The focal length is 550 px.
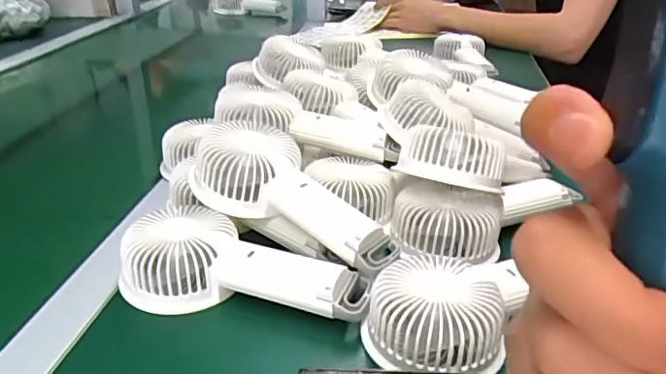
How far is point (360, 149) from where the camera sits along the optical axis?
0.479 meters

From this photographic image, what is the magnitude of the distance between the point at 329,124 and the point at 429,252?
155 mm

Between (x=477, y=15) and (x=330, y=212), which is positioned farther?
(x=477, y=15)

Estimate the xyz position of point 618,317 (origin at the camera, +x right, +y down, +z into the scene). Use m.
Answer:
(0.064, 0.029, 0.121)

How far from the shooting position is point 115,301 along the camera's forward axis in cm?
37.6

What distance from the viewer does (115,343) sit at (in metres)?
0.343

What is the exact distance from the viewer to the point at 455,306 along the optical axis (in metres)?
0.323

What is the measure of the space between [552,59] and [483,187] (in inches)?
25.08

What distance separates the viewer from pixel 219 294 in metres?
0.375

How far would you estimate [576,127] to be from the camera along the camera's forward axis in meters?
0.129

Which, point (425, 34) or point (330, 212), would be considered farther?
point (425, 34)

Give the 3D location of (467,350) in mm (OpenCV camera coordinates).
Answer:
(77, 94, 315)

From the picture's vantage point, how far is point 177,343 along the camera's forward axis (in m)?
0.349

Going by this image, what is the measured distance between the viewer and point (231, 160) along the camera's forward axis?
0.407 metres

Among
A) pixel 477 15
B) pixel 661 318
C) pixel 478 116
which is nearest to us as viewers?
pixel 661 318

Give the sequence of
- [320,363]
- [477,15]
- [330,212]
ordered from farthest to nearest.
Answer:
[477,15], [330,212], [320,363]

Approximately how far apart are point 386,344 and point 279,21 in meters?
1.008

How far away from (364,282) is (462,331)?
0.262 feet

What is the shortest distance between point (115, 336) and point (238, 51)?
40.81 inches

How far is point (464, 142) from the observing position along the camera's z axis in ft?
1.393

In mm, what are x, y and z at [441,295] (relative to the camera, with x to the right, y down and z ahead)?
(65, 65, 330)

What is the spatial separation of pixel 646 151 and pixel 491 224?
28.3 cm

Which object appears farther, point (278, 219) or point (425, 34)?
point (425, 34)
